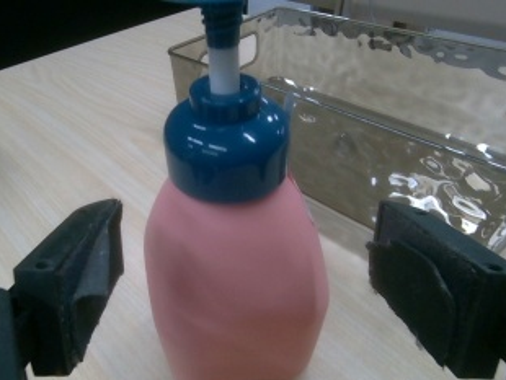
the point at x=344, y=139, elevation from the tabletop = 6 cm.
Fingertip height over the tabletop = 10 cm.
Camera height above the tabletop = 19 cm.
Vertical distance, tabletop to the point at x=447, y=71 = 5 cm.
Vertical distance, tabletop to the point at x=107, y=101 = 0 cm.
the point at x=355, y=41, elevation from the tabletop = 6 cm.
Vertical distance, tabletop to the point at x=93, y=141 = 0 cm.
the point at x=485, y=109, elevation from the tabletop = 3 cm.
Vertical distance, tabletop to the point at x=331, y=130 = 7 cm.
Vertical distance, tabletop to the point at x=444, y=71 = 5 cm.
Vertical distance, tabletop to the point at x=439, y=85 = 4 cm.
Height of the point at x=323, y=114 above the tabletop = 7 cm.
